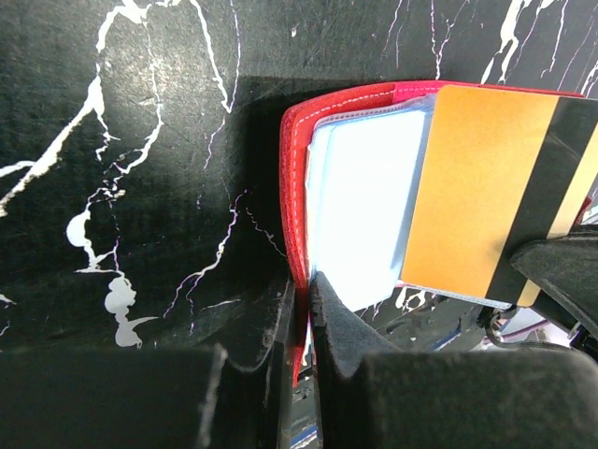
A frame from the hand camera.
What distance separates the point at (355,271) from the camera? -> 6.1in
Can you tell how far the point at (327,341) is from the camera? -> 3.2in
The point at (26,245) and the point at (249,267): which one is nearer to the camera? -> The point at (26,245)
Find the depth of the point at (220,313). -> 5.8in
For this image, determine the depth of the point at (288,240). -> 4.7in
